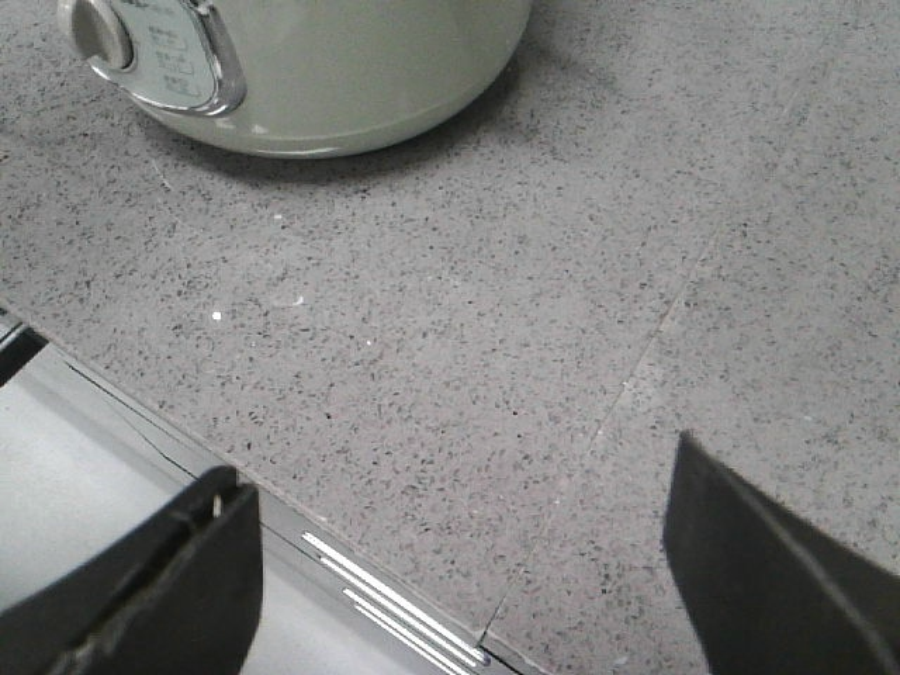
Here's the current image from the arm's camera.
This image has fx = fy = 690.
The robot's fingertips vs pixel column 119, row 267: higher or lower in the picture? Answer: lower
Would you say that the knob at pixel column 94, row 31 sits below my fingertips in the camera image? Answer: nope
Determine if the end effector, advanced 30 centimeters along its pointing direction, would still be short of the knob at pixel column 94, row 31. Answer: nope
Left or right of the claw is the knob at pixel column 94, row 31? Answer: left
